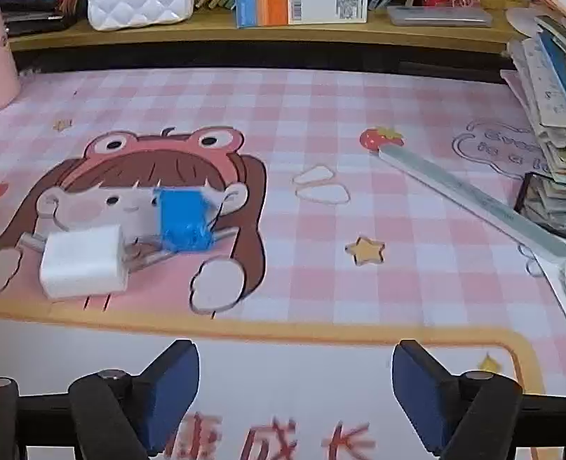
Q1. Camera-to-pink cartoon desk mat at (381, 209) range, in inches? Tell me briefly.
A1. 14.4in.

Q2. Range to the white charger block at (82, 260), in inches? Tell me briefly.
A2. I'd say 11.7in.

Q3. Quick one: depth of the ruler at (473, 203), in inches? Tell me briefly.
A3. Maybe 14.0in.

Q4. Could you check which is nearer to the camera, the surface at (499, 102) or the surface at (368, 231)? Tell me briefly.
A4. The surface at (368, 231), it seems.

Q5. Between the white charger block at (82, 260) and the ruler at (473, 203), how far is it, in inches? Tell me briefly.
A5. roughly 10.5in

